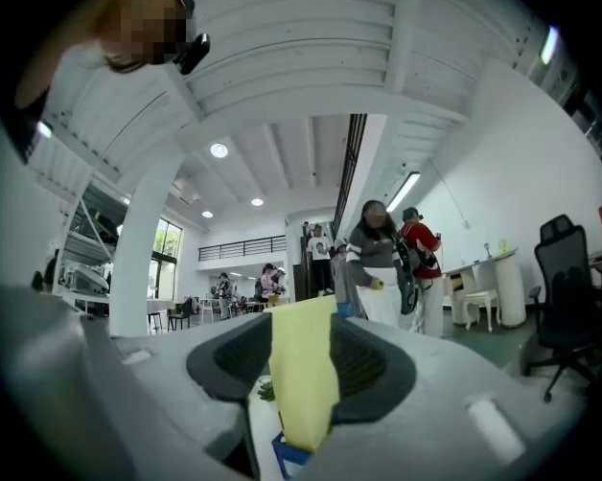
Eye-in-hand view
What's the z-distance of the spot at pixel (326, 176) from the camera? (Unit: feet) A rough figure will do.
The distance between the lens and the spot at pixel (326, 176) is 23 feet.

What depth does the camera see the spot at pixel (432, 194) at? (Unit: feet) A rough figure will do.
In camera coordinates, the spot at pixel (432, 194) has a depth of 7 feet.

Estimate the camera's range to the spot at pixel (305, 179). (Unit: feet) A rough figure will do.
The scene depth at the spot at pixel (305, 179) is 24 feet.

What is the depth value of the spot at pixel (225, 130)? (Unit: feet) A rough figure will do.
Judging by eye, the spot at pixel (225, 130) is 4 feet from the camera.

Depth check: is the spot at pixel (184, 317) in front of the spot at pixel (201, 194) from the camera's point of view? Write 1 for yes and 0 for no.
1

